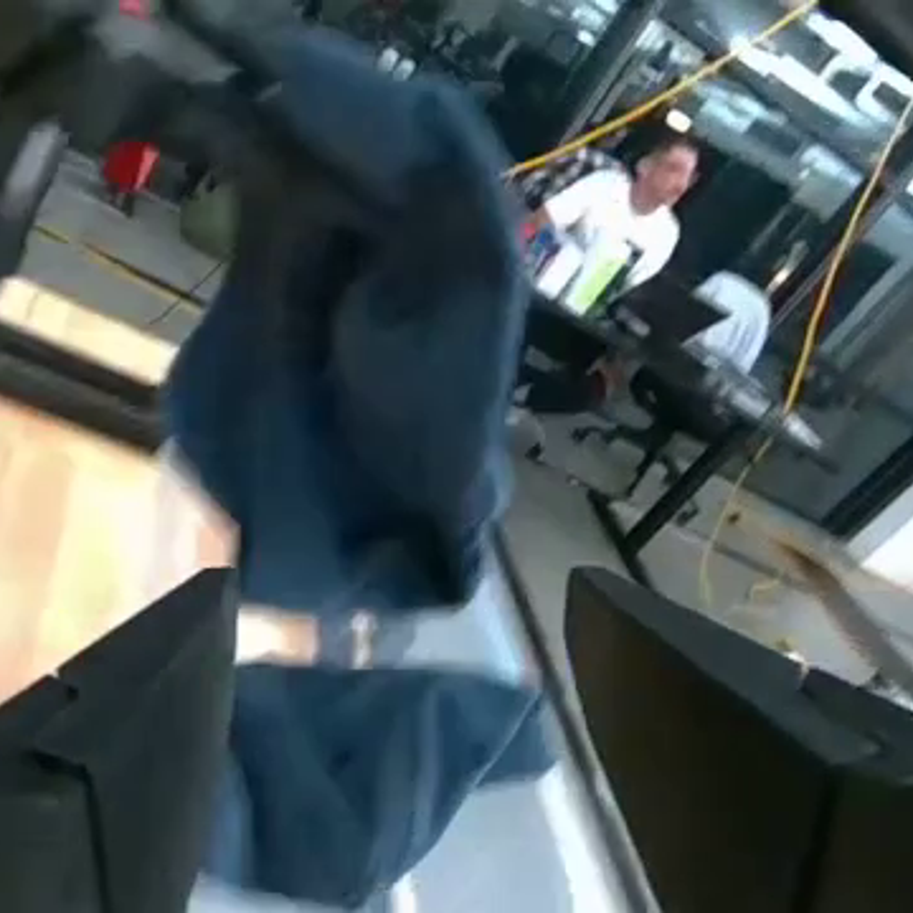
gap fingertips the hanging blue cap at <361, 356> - 161 millimeters
